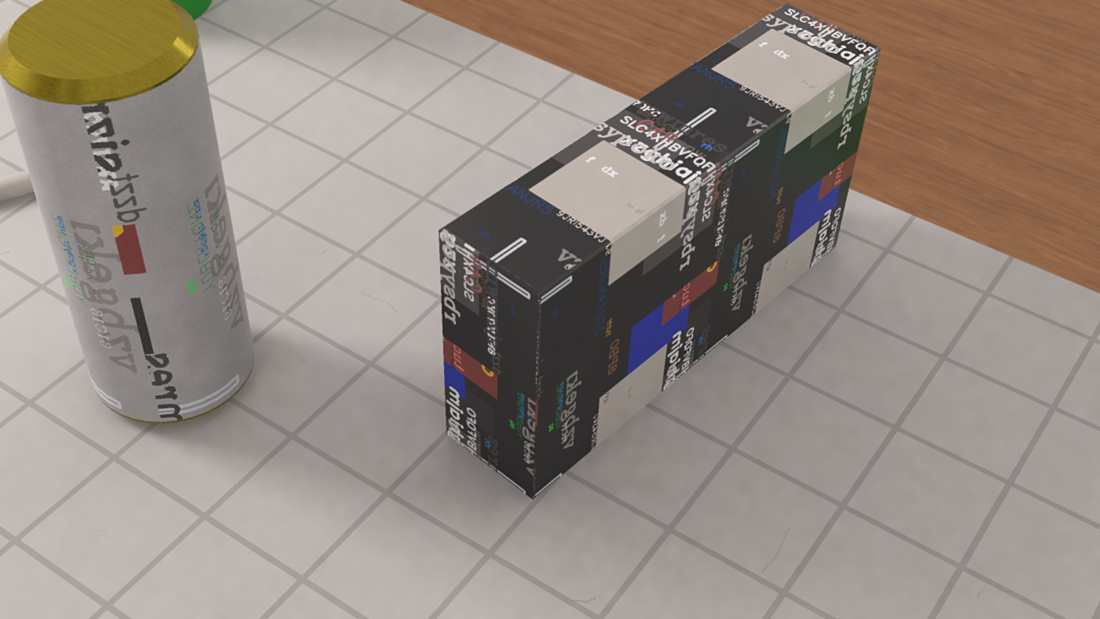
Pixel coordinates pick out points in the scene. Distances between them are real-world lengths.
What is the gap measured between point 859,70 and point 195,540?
0.841ft

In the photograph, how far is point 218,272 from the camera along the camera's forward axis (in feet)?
1.383

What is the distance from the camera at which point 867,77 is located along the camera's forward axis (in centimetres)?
46.4

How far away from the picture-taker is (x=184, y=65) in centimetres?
37.2

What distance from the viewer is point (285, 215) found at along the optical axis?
1.729ft

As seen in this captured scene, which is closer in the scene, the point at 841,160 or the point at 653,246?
the point at 653,246

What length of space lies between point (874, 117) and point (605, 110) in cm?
146.6

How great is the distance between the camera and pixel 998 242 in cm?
178.5

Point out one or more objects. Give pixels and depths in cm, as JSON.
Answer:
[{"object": "box", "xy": [647, 243], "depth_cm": 40.4}]

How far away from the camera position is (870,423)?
461 mm

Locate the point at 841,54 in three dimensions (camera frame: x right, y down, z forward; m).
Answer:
(0.095, -0.083, 0.456)

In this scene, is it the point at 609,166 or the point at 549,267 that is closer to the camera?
the point at 549,267

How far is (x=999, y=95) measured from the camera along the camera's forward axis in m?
2.013

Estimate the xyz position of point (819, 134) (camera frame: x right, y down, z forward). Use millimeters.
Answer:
(88, -57, 458)

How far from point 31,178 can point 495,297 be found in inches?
5.28

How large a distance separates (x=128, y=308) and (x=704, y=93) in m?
0.187

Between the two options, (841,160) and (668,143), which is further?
(841,160)

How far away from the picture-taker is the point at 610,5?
215.4cm
